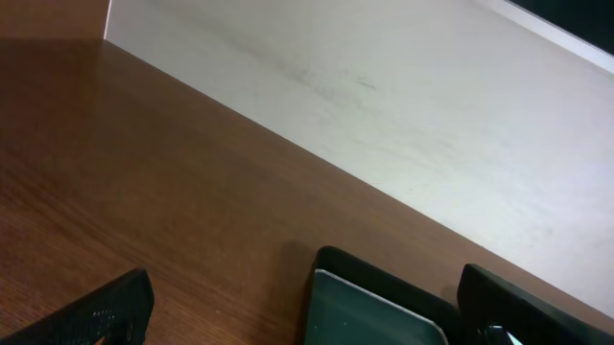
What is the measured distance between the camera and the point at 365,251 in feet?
1.45

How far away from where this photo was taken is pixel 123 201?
318 mm

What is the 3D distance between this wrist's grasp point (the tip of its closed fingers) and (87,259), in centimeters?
24.3

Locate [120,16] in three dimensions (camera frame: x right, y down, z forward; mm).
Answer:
(-376, -314, 618)

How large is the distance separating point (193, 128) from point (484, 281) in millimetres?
489

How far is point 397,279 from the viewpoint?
0.36m

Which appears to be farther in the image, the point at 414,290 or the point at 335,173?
the point at 335,173

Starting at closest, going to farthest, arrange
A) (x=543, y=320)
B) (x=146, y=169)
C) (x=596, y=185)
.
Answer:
(x=543, y=320) < (x=146, y=169) < (x=596, y=185)

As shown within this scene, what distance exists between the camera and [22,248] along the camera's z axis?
9.37 inches

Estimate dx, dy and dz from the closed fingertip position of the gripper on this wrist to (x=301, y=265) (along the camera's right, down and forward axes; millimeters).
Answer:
(-6, 74, 267)

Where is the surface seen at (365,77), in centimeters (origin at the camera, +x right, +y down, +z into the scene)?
(10.4, -17.4, 56.5)

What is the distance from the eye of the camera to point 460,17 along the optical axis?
501 mm

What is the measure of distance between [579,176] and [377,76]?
1.328 ft

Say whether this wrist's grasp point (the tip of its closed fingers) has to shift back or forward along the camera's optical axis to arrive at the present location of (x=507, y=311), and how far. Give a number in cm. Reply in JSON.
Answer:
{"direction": "back", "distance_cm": 2.3}

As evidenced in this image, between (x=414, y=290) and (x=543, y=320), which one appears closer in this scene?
(x=543, y=320)

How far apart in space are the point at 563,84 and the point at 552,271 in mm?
374

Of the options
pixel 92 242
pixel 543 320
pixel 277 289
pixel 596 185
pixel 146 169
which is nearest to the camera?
pixel 543 320

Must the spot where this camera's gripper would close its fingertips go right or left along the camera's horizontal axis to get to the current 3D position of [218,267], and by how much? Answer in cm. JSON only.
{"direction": "left", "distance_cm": 8.7}

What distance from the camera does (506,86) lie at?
1.723ft

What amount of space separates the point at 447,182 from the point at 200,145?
46.0cm

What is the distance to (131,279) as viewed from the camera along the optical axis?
8.6cm

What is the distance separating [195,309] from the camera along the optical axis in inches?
10.30

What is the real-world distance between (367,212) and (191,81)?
438 mm

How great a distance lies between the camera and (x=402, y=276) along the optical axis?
17.04 inches

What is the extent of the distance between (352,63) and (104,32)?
1.661ft

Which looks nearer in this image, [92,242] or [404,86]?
[92,242]

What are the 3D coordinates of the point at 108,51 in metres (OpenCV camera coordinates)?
(-0.383, -0.235, 0.595)
